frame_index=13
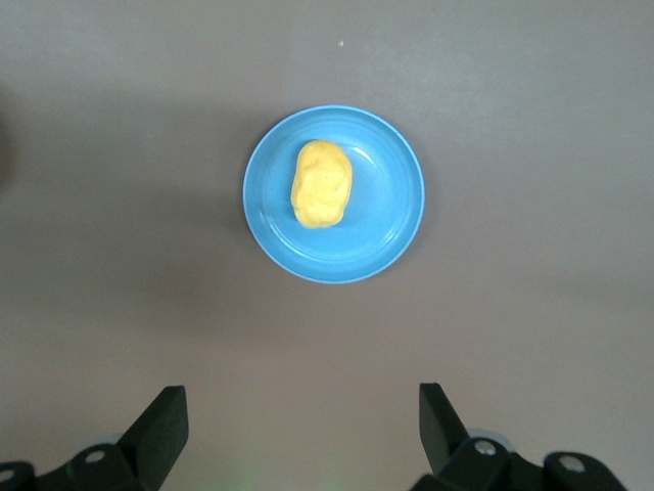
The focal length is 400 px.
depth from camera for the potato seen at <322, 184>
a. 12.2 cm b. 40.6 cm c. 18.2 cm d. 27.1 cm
b

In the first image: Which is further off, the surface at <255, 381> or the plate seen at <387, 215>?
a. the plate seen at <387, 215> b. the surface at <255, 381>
b

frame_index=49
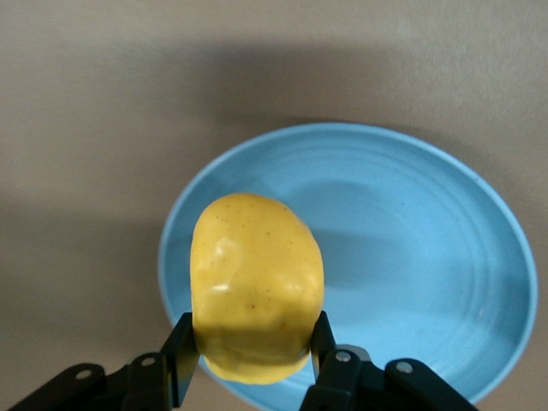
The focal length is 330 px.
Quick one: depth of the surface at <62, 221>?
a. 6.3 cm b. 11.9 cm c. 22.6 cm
c

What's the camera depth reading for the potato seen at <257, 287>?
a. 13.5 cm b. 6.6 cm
a

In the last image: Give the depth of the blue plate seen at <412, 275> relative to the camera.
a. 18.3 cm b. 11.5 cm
a

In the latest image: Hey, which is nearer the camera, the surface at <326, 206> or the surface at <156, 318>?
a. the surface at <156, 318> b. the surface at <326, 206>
b

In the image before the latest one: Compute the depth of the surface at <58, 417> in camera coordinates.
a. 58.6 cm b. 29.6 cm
a

